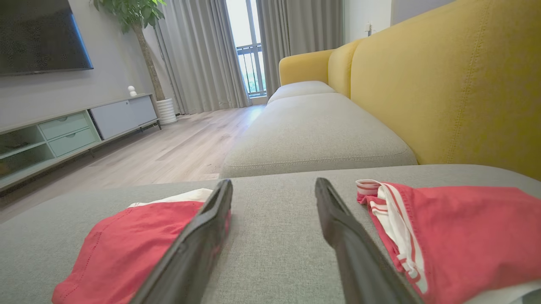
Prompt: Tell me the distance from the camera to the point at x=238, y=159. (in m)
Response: 0.61 m

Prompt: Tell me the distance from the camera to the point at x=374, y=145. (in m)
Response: 0.56 m

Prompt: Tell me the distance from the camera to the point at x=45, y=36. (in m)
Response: 1.77 m

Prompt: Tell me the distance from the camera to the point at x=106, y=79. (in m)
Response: 2.45 m

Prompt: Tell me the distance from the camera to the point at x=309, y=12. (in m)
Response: 2.97 m

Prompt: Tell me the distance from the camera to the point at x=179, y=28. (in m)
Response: 3.27 m

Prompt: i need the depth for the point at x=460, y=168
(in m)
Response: 0.38 m

